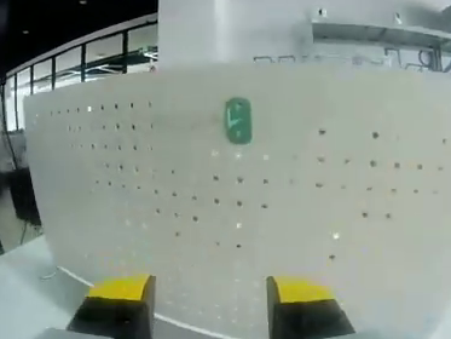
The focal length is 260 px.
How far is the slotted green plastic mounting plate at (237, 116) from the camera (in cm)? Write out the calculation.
Actual span: about 4.5 cm
Edge pixels: (238, 97), (238, 143)
Span in pixels = 143 - 97 = 46 px
Distance = focal length * actual span / span in pixels = 260 * 4.5 / 46 = 25.4 cm
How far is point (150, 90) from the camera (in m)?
0.275
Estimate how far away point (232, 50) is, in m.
2.713
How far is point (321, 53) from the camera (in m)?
2.305
